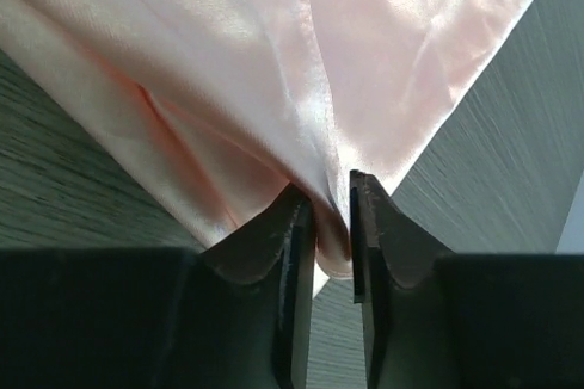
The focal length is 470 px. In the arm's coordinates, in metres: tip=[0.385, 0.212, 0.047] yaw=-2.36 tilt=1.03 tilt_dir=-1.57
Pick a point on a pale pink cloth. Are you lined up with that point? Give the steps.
Pale pink cloth: at (259, 17)
Spot straight below the gripper: (270, 164)
Offset right in the picture ≈ -0.005 m
Offset up in the picture ≈ 0.052 m
Picture right, in the arm's axes = (cos(yaw), sin(yaw)) = (cos(-2.36), sin(-2.36)) = (-0.710, -0.704)
Picture up, in the arm's axes = (-sin(yaw), cos(yaw)) = (0.704, -0.710)
Move = offset right * picture right + offset up * picture up = -0.005 * (-0.710, -0.704) + 0.052 * (0.704, -0.710) = (0.040, -0.033) m
New position = tip + move = (0.385, 0.212) + (0.040, -0.033) = (0.425, 0.179) m
Distance to move = sqrt(0.040^2 + (-0.033)^2) = 0.052 m
Lined up (within 0.02 m)? 0.052 >= 0.02, so no
